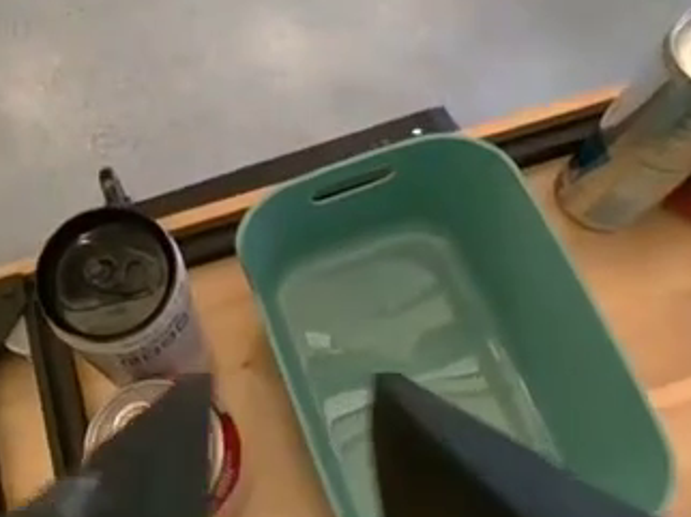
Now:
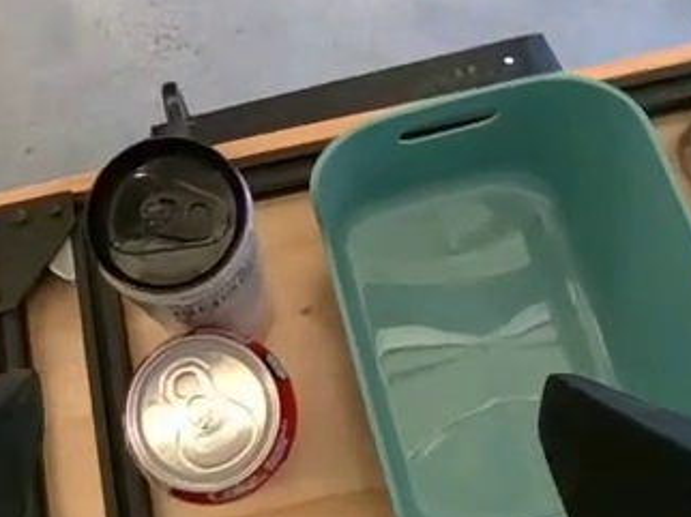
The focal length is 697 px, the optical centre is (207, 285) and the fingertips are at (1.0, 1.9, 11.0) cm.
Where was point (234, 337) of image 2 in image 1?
[178, 381]
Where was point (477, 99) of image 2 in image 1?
[373, 160]
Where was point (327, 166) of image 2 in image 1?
[249, 227]
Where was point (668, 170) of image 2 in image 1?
[540, 207]
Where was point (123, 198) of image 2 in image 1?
[67, 263]
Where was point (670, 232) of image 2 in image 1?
[550, 261]
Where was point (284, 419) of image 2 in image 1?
[228, 450]
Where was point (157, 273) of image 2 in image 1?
[102, 325]
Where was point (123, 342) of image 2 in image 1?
[79, 405]
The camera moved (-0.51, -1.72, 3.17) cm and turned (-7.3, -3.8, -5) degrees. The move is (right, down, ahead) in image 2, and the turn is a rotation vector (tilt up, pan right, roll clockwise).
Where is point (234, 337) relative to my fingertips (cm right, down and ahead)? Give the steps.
Match in image 1: (178, 381)
Lens distortion: small
With the camera's turn undone = (178, 381) rotated by (7.3, 3.8, 5) degrees = (220, 291)
Parallax in y = 291 - 337 = -46 px
Pixels from centre = 291 - 285 = 6 px
Depth = (focal length × move down - pixels from centre × move ahead) / parallax = (697 × (-1.72) - 6 × 3.17) / (-46) = (-1198.84 - 19.02) / (-46) = -1217.86 / (-46) = 26.5 cm
Right of the camera = (x - centre x) × depth / focal length = (234 - 207) × 26.5 / 697 = 1.0 cm
Down from the camera = (y - centre y) × depth / focal length = (337 - 285) × 26.5 / 697 = 2.0 cm
Offset = (right, down, depth) - fingertips = (1.0, 2.0, 26.5) - (1.0, 1.9, 11.0) = (0.0, 0.1, 15.5) cm
Between the fingers? no
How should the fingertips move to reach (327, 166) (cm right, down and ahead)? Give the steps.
Match in image 1: (249, 227)
Lens distortion: small
With the camera's turn undone = (249, 227) rotated by (7.3, 3.8, 5) degrees = (306, 142)
Parallax in y = 142 - 166 = -24 px
Pixels from centre = 142 - 285 = -143 px
Depth = (focal length × move down - pixels from centre × move ahead) / parallax = (697 × (-1.72) - (-143) × 3.17) / (-24) = (-1198.84 - (-453.31)) / (-24) = -745.53 / (-24) = 31.1 cm
Right of the camera = (x - centre x) × depth / focal length = (327 - 207) × 31.1 / 697 = 5.4 cm
Down from the camera = (y - centre y) × depth / focal length = (166 - 285) × 31.1 / 697 = -5.3 cm
Offset = (right, down, depth) - fingertips = (5.4, -5.3, 31.1) - (1.0, 1.9, 11.0) = (4.4, -7.2, 20.1) cm
Between the fingers? no
